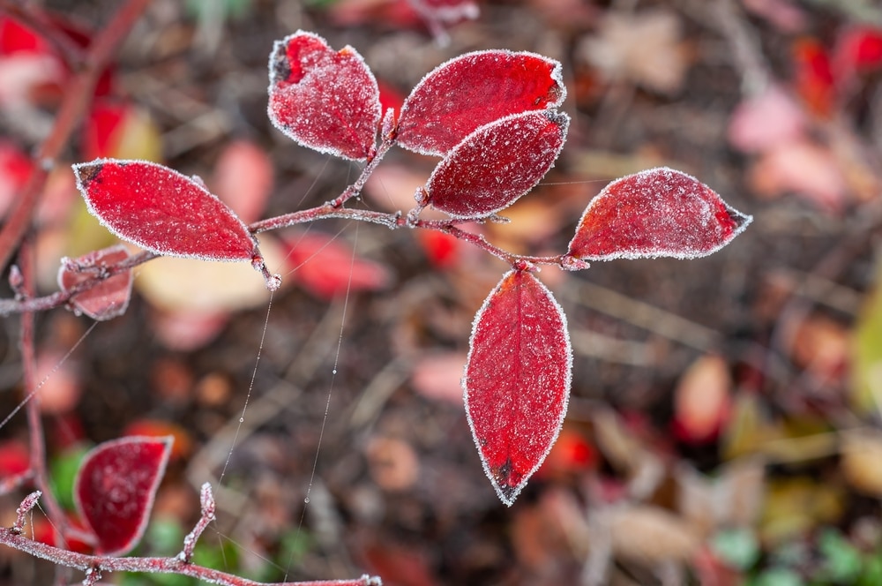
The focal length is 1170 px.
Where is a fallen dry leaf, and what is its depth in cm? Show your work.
Pixel: (639, 49)
Edge pixels: (583, 40), (687, 58)
Size in pixels = sqrt((687 - 583)^2 + (58 - 40)^2) = 106 px
Physical size ≈ 4.5 cm
Distance from the camera = focal length * physical size / size in pixels = 1170 * 4.5 / 106 = 49.7 cm
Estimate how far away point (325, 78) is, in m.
0.22
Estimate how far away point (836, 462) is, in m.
0.46
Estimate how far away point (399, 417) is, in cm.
45.8
